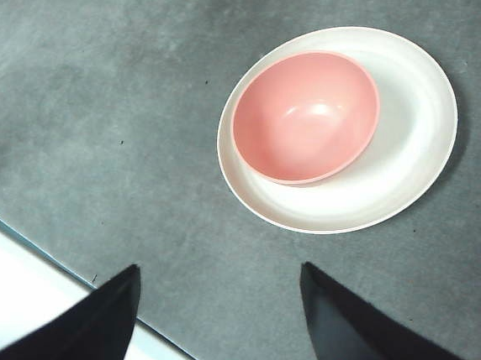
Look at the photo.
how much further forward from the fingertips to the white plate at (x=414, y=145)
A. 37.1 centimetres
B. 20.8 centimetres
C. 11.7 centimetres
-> B.
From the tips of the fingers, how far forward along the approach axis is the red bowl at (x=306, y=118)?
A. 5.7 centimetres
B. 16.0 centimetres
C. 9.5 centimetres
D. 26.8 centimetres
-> D.
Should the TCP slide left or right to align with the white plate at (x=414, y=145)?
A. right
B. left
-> A.
